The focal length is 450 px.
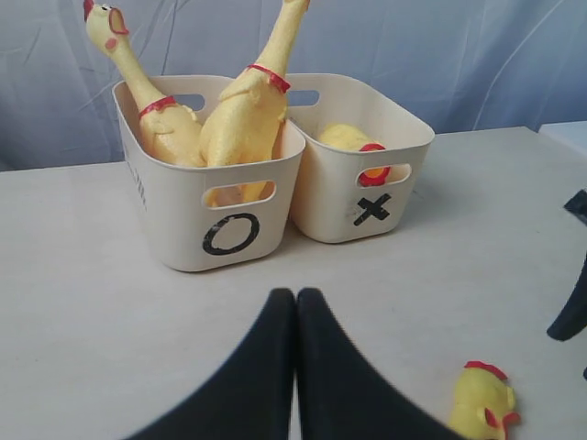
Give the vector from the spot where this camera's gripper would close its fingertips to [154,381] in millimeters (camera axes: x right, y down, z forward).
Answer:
(-122, 127, 277)

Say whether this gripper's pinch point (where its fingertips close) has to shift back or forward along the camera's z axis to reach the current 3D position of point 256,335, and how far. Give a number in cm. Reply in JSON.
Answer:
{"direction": "back", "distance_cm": 3.0}

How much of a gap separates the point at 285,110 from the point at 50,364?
1.151 feet

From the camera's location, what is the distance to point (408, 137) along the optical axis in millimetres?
605

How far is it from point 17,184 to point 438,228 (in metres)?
0.579

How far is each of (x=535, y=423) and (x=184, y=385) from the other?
31.6 cm

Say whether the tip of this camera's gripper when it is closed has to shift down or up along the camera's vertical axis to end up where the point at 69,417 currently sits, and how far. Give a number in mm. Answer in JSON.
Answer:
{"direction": "down", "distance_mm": 142}

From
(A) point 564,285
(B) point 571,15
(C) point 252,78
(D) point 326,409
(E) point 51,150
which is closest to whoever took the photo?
(D) point 326,409

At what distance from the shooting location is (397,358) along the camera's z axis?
1.477 ft

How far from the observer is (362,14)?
33.32 inches

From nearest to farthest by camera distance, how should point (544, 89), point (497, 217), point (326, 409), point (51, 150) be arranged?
point (326, 409), point (497, 217), point (51, 150), point (544, 89)

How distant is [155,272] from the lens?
504 mm

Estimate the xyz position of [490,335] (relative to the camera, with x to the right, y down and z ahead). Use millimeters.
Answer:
(213, 147, 492)

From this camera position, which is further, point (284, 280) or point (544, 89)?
point (544, 89)

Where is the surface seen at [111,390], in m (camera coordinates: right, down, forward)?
(-0.153, 0.162, 0.386)

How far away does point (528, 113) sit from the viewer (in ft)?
3.849

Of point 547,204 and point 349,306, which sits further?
point 547,204

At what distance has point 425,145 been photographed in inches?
20.81

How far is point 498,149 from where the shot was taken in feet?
2.982

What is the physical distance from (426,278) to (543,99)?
0.848 metres

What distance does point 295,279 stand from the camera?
524 millimetres

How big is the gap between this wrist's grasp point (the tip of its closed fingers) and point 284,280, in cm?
40.7

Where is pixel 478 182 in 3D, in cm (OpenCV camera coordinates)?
(32.0, -2.8, 78.1)

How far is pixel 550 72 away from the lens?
3.660 feet

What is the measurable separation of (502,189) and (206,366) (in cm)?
58.8

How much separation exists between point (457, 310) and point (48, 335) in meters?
0.424

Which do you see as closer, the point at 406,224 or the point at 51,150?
the point at 406,224
